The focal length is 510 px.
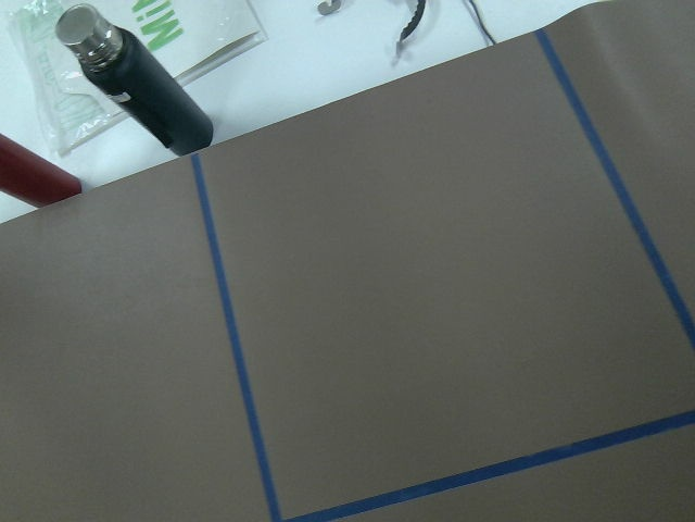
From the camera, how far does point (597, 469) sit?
42.0cm

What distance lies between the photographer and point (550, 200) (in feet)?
1.58

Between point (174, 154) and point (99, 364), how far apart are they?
0.997 ft

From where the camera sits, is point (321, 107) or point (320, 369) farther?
point (321, 107)

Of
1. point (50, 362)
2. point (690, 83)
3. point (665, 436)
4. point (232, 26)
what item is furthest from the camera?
point (232, 26)

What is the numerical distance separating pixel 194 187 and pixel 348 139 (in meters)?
0.18

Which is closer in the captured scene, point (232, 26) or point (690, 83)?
point (690, 83)

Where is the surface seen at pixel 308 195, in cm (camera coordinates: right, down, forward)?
(-4.1, -7.3, 53.6)

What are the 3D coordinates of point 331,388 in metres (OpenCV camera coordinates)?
(-0.015, 0.118, 0.480)

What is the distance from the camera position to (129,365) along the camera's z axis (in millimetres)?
527

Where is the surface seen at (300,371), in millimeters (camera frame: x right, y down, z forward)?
(-46, 104, 490)

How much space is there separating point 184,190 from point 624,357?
0.47 m

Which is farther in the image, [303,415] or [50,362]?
[50,362]

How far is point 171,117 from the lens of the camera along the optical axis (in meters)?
0.61

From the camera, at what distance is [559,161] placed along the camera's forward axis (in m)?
0.49

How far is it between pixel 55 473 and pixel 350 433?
30.9 centimetres

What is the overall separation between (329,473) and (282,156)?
1.074 ft

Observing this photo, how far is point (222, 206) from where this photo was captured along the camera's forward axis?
1.814 feet

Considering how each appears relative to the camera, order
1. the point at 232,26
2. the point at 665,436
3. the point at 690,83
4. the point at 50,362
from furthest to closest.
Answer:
the point at 232,26 → the point at 50,362 → the point at 690,83 → the point at 665,436

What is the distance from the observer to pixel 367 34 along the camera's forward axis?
0.69 m

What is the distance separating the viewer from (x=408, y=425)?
1.503 feet

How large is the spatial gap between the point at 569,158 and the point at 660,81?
118 mm

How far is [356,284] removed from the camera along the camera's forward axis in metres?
0.50
